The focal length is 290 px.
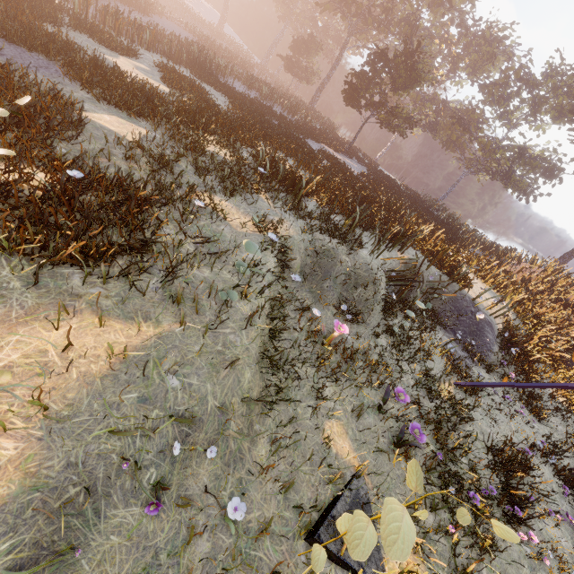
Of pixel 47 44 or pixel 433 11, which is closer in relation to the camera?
pixel 47 44

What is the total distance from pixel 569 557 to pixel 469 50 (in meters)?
49.3

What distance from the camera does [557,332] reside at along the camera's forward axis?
47.5 ft

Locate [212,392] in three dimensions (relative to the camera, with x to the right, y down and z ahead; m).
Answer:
(-0.88, 1.23, 3.36)

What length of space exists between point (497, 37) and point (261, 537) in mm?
54043

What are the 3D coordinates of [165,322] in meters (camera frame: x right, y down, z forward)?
(-1.54, 0.45, 3.64)

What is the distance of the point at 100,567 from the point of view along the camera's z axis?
261cm

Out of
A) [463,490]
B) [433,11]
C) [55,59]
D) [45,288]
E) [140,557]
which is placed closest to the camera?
[140,557]

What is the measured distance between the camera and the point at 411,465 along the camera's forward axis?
2.88 m

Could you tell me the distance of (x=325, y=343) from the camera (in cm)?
624

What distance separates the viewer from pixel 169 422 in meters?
2.70

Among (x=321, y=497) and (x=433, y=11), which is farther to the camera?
(x=433, y=11)

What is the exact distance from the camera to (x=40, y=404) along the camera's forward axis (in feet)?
7.61

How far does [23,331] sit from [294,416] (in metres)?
3.82

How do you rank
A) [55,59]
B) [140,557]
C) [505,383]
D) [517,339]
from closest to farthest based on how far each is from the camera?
[140,557]
[505,383]
[55,59]
[517,339]

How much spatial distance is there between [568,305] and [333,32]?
59.9m

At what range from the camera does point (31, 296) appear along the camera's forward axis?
3045 millimetres

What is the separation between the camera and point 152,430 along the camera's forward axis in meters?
2.86

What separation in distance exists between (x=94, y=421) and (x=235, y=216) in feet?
16.6

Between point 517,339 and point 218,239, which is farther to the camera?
point 517,339

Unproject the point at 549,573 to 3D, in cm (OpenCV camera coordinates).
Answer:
(469, 512, 513)

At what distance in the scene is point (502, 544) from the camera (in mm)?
4848

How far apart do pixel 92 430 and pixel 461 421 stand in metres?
7.50
